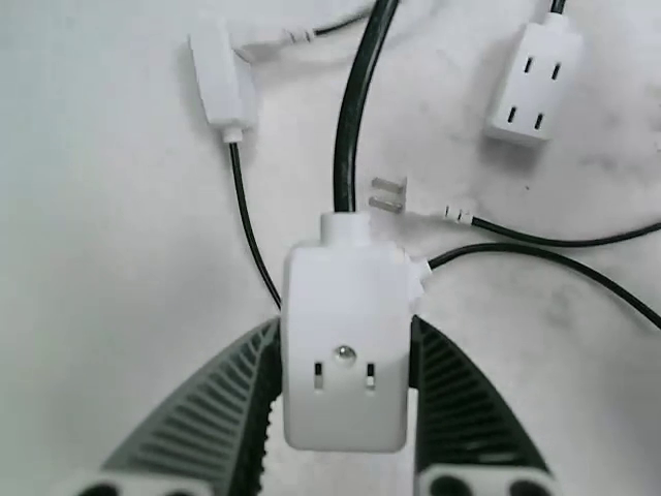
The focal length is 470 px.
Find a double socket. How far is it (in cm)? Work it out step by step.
Position in the image: (534, 78)
Endpoints: (507, 68), (566, 91)
Size in the image = √((566 − 507)² + (91 − 68)²) = 63 px
Physical size ≈ 2.7 cm
Distance = focal length × physical size ÷ size in the image = 470 × 2.7 ÷ 63 = 20.1 cm
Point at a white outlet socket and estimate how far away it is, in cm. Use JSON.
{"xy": [343, 362], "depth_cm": 11.2}
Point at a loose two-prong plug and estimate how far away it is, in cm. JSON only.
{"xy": [387, 197], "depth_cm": 24.3}
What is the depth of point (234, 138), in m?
0.238
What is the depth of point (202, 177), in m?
0.259
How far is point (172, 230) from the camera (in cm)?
26.7
